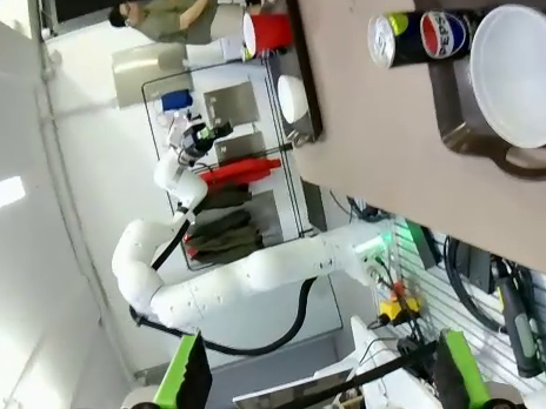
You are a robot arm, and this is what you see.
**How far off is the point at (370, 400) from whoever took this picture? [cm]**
143

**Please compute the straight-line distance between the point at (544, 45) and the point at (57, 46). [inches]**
153

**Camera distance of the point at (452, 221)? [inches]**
21

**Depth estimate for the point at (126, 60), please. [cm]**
350

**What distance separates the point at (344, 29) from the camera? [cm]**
70

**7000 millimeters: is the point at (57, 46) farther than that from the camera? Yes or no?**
no

